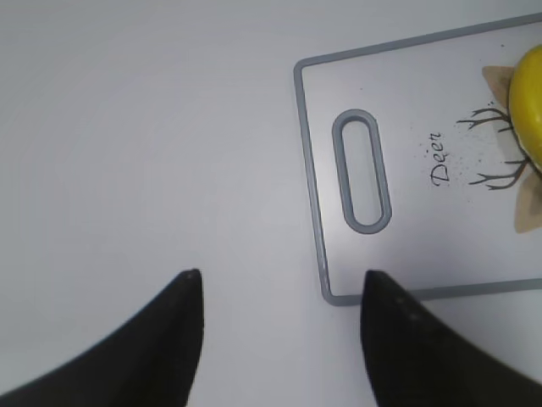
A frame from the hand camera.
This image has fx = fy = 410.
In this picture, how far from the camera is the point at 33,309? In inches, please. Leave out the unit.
16.6

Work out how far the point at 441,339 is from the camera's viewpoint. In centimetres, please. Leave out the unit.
8.2

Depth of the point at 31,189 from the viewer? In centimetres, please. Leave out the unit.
43.9

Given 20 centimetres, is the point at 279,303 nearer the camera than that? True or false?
false

